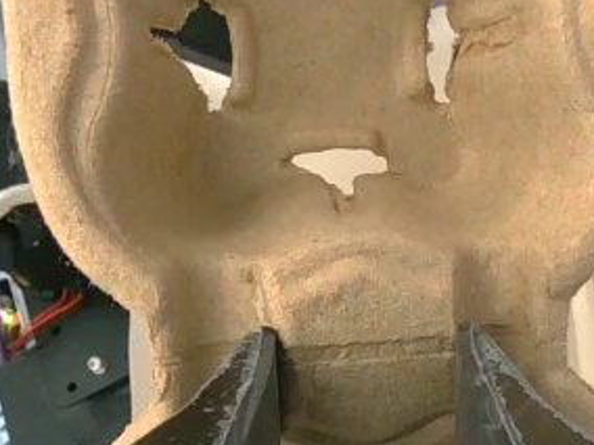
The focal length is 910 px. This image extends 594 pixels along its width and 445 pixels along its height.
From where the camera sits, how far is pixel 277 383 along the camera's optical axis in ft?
0.420

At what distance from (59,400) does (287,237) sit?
42.6 centimetres

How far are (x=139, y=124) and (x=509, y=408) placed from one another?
3.13 inches

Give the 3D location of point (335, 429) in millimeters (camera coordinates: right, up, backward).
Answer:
(7, -35, -151)

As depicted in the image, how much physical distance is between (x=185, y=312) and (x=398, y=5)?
2.73 inches

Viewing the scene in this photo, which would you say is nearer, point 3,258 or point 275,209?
point 275,209

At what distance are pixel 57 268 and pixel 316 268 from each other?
42.6cm

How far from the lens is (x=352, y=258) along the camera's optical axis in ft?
0.487

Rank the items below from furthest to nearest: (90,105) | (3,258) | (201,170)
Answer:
(3,258) → (201,170) → (90,105)

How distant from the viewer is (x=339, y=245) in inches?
5.91

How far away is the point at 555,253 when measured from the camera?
148 mm

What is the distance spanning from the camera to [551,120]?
0.155m

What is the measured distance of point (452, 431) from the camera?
0.152 m

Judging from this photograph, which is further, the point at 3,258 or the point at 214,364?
the point at 3,258

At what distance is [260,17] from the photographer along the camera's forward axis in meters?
0.167

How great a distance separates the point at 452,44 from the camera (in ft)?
0.589

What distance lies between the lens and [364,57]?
0.170m

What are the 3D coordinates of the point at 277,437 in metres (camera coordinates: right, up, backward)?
(-0.002, -0.030, -0.124)

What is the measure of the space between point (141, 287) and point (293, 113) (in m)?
0.047

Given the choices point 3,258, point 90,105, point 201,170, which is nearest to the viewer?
point 90,105

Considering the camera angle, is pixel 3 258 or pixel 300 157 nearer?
pixel 300 157

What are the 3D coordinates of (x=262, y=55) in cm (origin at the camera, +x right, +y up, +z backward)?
(-0.6, 3.1, -16.9)

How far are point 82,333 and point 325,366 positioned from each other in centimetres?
43.3
